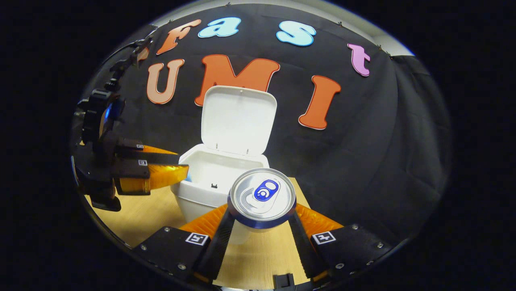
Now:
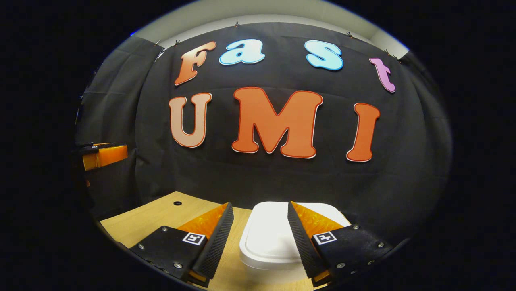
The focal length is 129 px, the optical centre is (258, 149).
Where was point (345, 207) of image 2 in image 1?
[298, 173]
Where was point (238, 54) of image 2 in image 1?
[216, 29]
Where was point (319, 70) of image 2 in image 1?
[284, 44]
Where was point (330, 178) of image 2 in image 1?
[280, 139]
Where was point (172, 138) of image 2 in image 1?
[146, 97]
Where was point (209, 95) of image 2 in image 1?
[182, 61]
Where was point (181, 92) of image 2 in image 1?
[160, 60]
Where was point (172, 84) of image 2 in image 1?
[154, 53]
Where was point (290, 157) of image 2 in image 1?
hidden
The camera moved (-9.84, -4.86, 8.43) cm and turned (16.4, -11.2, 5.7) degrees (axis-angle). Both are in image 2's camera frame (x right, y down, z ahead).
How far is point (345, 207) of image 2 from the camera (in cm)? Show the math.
Match in image 1: (298, 173)
Lens distortion: too large to triangulate
Depth ~ 54.1 cm
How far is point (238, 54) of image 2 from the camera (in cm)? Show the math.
Match in image 1: (216, 29)
Lens distortion: too large to triangulate
Depth ~ 43.3 cm
